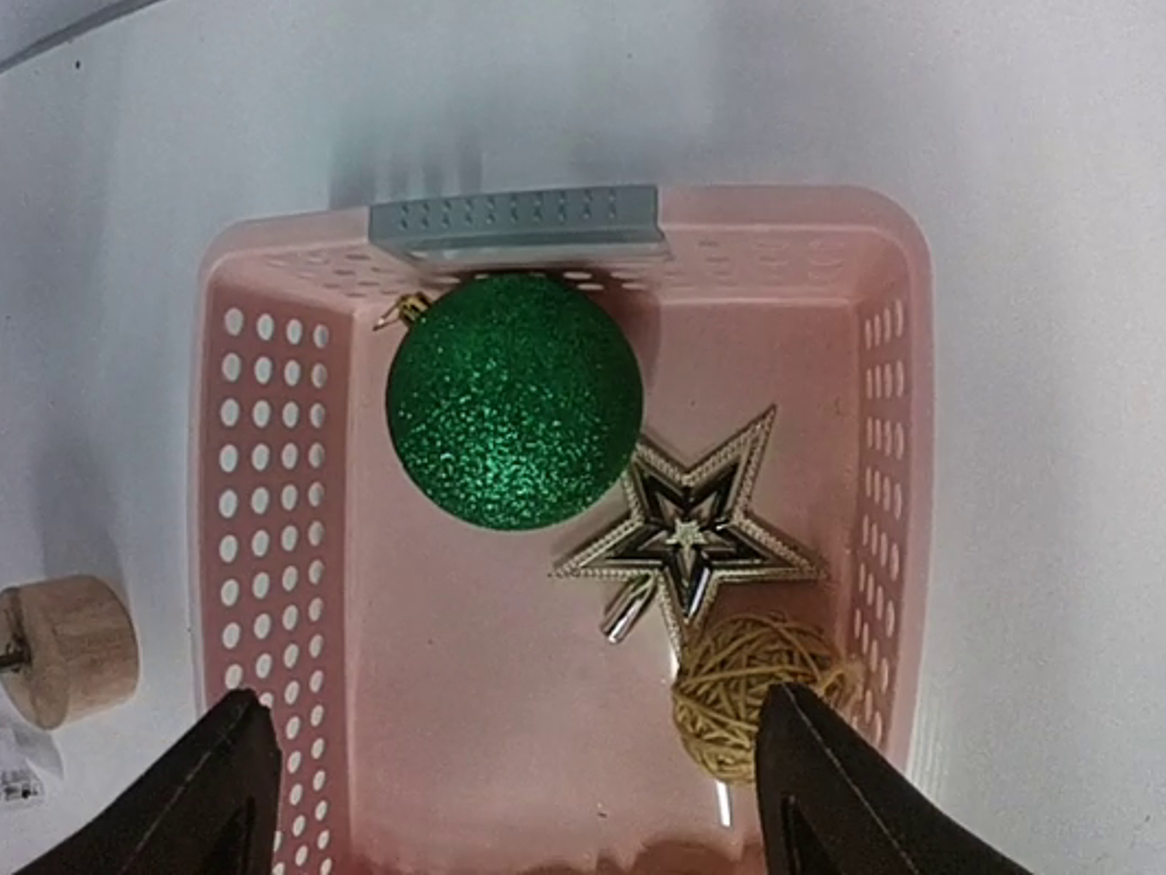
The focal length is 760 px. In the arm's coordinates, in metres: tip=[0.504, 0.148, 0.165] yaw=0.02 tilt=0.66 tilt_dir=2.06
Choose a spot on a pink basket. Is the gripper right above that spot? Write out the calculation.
Pink basket: pixel (465, 731)
Going straight down, the gripper lands at: (672, 556)
Offset right in the picture ≈ -0.081 m
Offset up in the picture ≈ -0.074 m
Picture right, in the arm's axes = (cos(yaw), sin(yaw)) = (cos(0.02), sin(0.02)) = (1.000, 0.020)
Picture up, in the arm's axes = (-sin(yaw), cos(yaw)) = (-0.020, 1.000)
Move = offset right × picture right + offset up × picture up = -0.081 × (1.000, 0.020) + (-0.074) × (-0.020, 1.000) = (-0.080, -0.076) m
New position = tip + move = (0.504, 0.148) + (-0.080, -0.076) = (0.424, 0.072) m
Length of the move = √((-0.080)² + (-0.076)²) = 0.110 m
Lined up (within 0.02 m)? 0.110 ≥ 0.02, so no
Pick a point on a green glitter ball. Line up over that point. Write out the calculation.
Green glitter ball: pixel (516, 391)
Going straight down, the gripper lands at: (672, 556)
Offset right in the picture ≈ -0.035 m
Offset up in the picture ≈ 0.054 m
Picture right, in the arm's axes = (cos(yaw), sin(yaw)) = (cos(0.02), sin(0.02)) = (1.000, 0.020)
Picture up, in the arm's axes = (-sin(yaw), cos(yaw)) = (-0.020, 1.000)
Move = offset right × picture right + offset up × picture up = -0.035 × (1.000, 0.020) + 0.054 × (-0.020, 1.000) = (-0.036, 0.053) m
New position = tip + move = (0.504, 0.148) + (-0.036, 0.053) = (0.468, 0.201) m
Length of the move = √((-0.036)² + 0.053²) = 0.064 m
Already lined up (within 0.02 m)? 0.064 ≥ 0.02, so no
